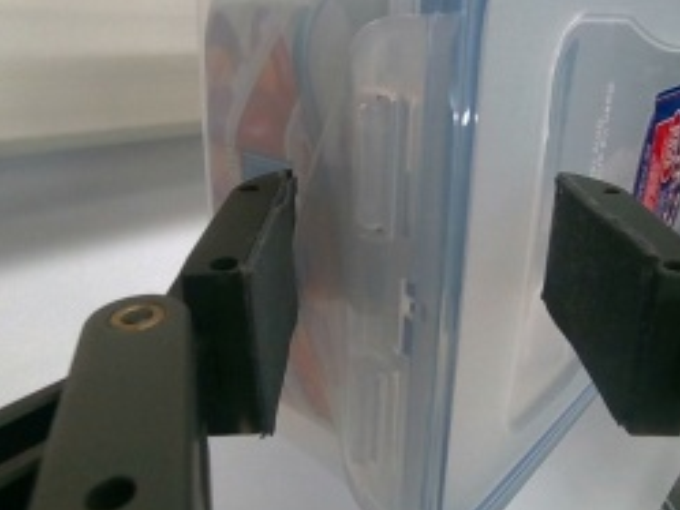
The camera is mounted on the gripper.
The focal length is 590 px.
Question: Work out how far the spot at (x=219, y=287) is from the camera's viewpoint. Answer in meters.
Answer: ~0.082 m

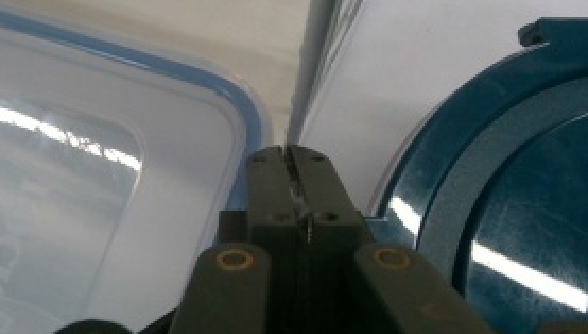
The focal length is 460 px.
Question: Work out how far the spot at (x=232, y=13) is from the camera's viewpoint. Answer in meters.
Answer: ~0.178 m

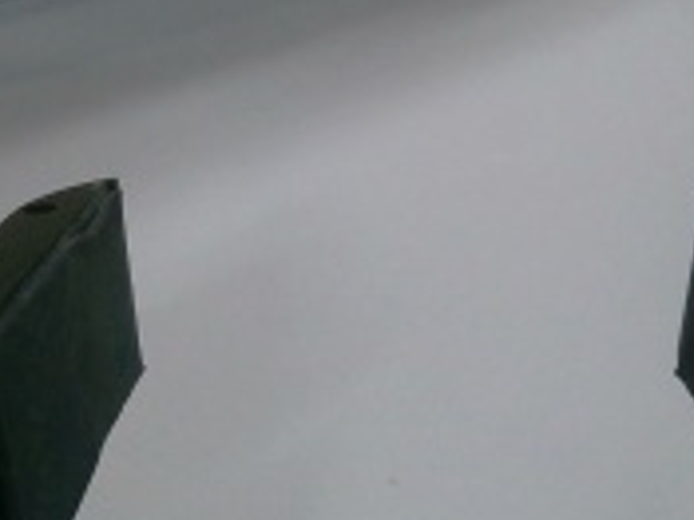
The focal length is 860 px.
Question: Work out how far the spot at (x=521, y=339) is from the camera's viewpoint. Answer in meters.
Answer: ~0.225 m

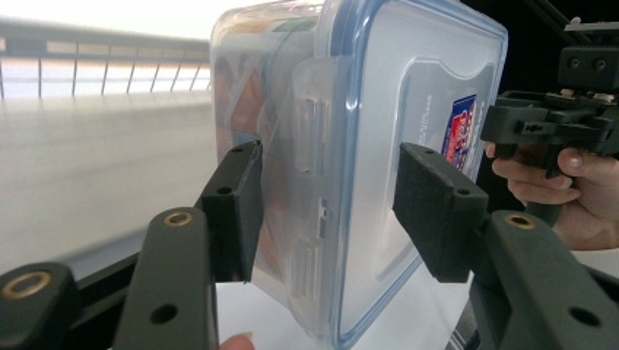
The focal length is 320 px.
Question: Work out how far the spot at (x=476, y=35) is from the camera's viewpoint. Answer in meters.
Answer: ~0.199 m

